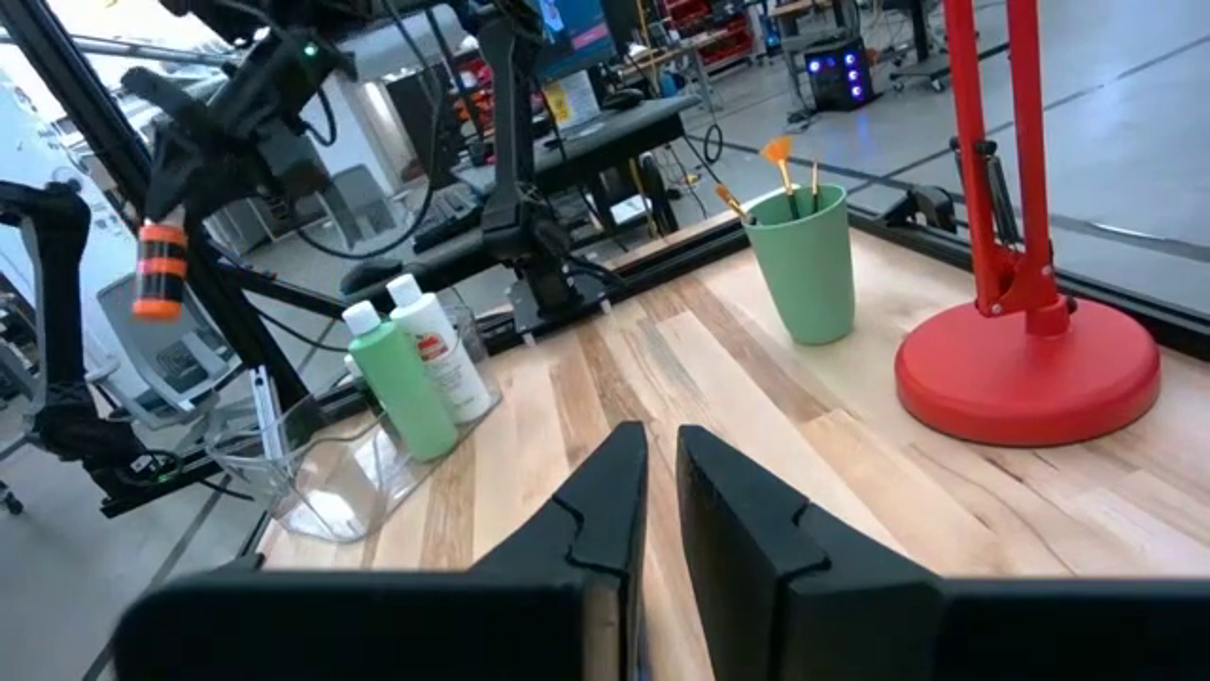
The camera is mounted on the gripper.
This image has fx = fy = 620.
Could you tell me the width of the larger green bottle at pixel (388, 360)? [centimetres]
It measures about 5.2 cm.

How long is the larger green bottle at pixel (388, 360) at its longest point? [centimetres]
16.6 cm.

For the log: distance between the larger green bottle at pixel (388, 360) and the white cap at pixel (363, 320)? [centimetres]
The distance is about 4.3 cm.

